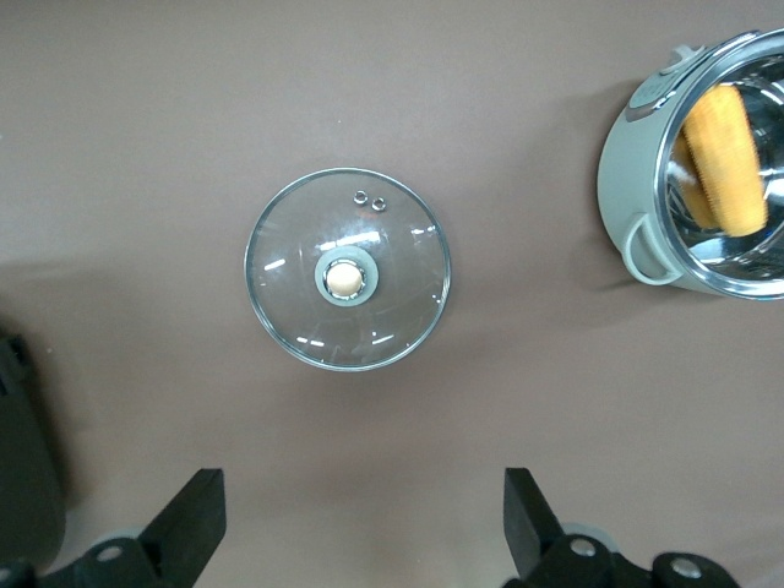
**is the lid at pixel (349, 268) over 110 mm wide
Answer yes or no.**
Yes

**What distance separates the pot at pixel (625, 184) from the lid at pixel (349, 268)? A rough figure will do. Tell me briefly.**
About 290 mm, straight-line.

